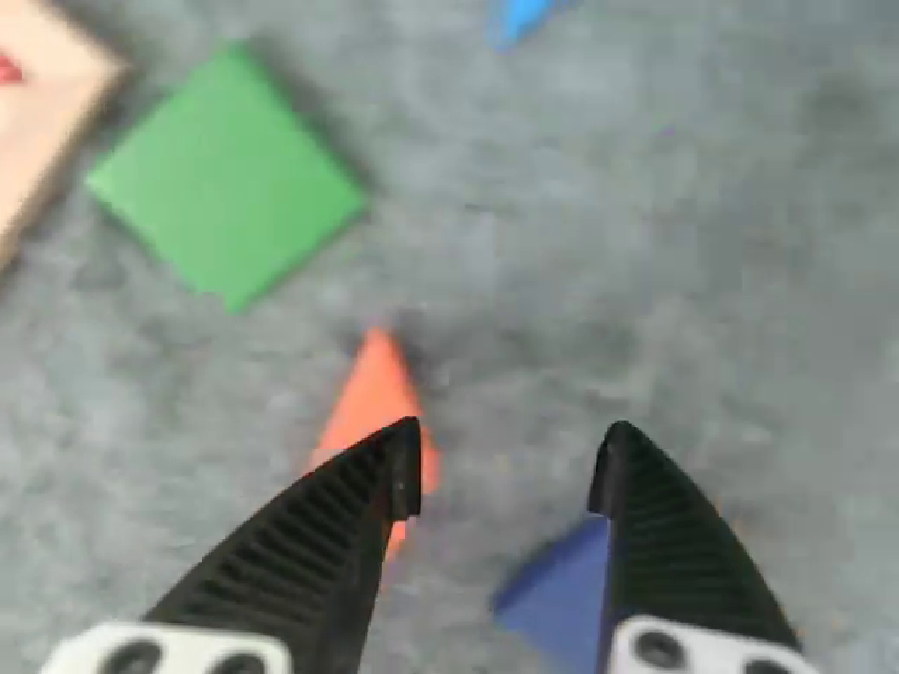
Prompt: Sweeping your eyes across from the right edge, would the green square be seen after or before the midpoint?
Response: after

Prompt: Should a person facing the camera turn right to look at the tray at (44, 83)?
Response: yes

